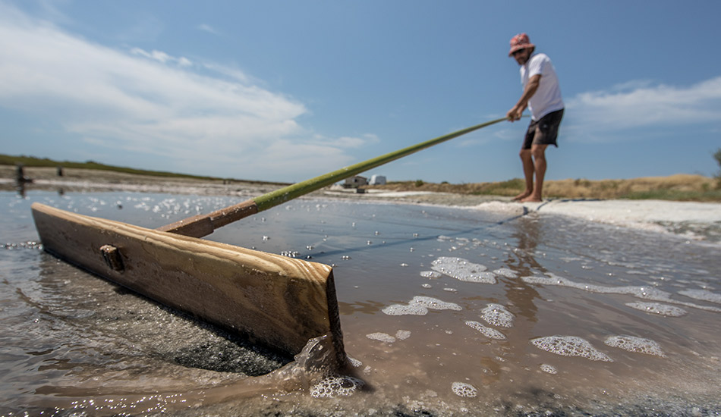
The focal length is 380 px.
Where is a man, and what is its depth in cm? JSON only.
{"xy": [539, 112], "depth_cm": 362.3}
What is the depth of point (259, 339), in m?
1.00
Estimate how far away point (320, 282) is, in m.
0.88
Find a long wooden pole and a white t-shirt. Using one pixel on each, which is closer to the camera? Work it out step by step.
Long wooden pole: at (300, 187), depth ~ 180.0 cm
White t-shirt: at (545, 86), depth ~ 353.7 cm
Depths: 180.0 < 353.7
Answer: long wooden pole
